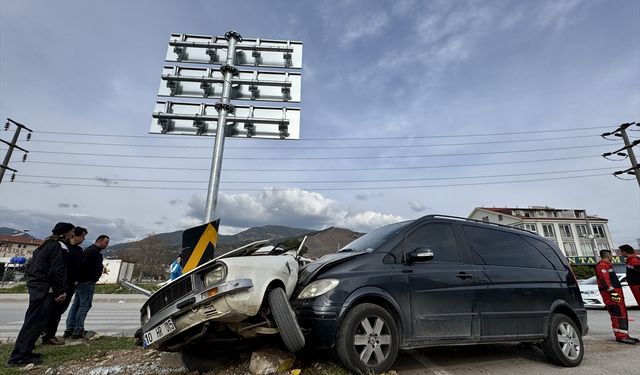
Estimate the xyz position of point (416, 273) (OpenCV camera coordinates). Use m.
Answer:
(1.14, 1.01, 3.86)

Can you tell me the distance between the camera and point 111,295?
18.8 metres

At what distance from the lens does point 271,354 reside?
3475 mm

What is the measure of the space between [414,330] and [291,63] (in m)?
6.37

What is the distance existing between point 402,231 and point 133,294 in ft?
67.4

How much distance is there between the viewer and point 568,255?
166 ft

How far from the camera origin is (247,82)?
720 centimetres

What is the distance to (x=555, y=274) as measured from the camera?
504 centimetres

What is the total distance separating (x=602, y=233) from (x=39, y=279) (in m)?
72.6

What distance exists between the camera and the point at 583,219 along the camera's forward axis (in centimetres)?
5497

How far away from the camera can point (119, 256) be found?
5603 cm

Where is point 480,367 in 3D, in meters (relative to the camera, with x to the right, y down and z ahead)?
(2.05, 2.30, 4.19)

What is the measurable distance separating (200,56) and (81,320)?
5819 mm

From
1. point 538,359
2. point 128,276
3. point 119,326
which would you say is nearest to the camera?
point 538,359

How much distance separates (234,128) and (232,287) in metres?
4.67

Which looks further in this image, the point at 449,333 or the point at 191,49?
the point at 191,49

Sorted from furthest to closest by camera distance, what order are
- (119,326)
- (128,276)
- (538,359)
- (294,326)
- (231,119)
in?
(128,276)
(119,326)
(231,119)
(538,359)
(294,326)

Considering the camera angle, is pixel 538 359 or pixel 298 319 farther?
pixel 538 359

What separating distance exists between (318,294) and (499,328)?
2.54m

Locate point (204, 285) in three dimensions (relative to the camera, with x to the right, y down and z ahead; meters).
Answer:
(-1.14, 0.97, 3.23)

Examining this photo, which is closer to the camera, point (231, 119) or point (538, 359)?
point (538, 359)

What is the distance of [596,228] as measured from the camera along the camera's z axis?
55.5 meters

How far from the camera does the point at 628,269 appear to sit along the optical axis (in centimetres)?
709
